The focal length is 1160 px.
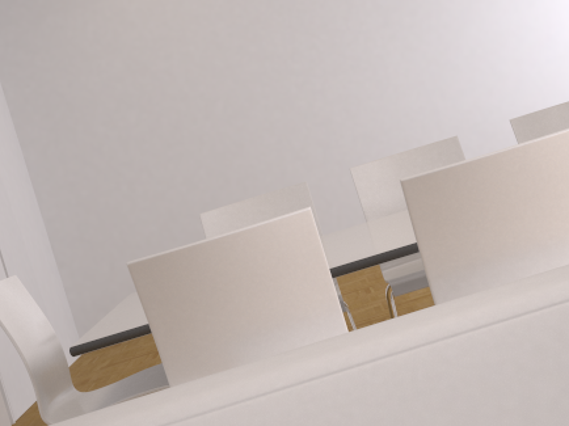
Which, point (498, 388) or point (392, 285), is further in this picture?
point (392, 285)

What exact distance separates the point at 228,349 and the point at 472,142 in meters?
6.59

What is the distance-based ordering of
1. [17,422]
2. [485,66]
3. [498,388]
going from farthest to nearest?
[485,66] → [17,422] → [498,388]

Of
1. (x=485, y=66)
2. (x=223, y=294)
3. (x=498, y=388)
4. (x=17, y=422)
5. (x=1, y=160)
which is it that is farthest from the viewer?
(x=485, y=66)

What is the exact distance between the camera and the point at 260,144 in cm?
925

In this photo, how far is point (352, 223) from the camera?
928 cm

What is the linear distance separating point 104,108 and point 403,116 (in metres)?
2.38

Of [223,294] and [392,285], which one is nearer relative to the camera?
[223,294]

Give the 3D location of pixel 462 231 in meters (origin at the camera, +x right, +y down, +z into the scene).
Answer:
(0.44, 0.04, 2.88)

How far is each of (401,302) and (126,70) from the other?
3.40 meters

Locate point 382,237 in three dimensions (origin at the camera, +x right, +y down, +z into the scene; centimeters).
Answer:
(31, 8, 369)

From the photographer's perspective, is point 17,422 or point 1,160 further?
point 1,160

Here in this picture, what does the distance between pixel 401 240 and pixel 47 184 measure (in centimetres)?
627

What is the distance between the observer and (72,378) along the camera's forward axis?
26.6 ft

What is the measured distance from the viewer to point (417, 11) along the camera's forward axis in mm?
9184

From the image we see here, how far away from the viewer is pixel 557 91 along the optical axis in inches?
363

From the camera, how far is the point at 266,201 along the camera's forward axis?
4909 mm

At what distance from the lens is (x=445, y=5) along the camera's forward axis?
918 centimetres

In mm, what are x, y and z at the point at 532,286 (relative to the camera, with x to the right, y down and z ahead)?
(268, 79, 1258)

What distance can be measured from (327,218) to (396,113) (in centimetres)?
100

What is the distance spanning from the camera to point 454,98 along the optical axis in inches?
363

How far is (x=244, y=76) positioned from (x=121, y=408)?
26.4ft

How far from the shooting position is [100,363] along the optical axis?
8.40m
